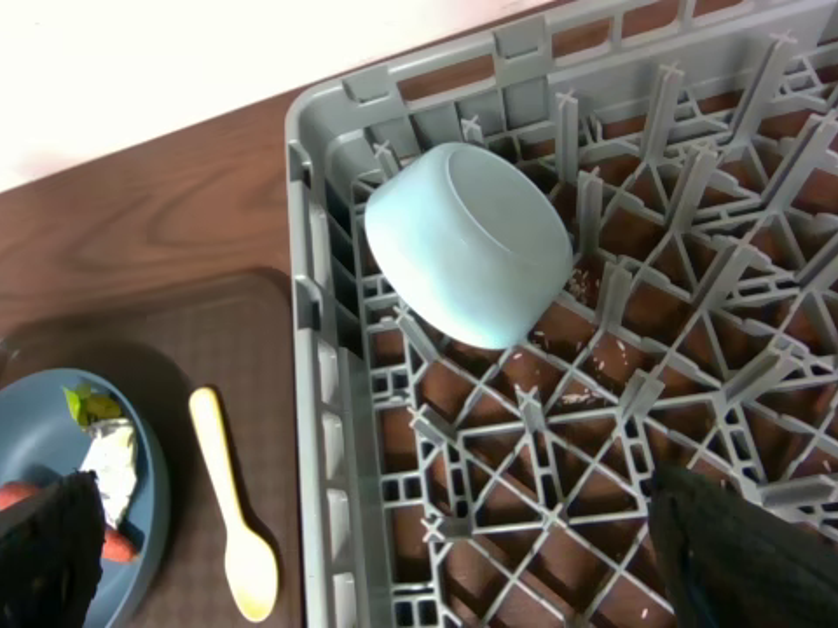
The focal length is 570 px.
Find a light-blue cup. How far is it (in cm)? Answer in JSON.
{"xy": [465, 227], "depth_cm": 28.3}
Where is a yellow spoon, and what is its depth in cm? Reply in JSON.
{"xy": [252, 560], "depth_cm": 35.4}
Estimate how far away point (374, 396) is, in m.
0.364
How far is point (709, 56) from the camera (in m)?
0.343
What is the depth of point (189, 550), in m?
0.379
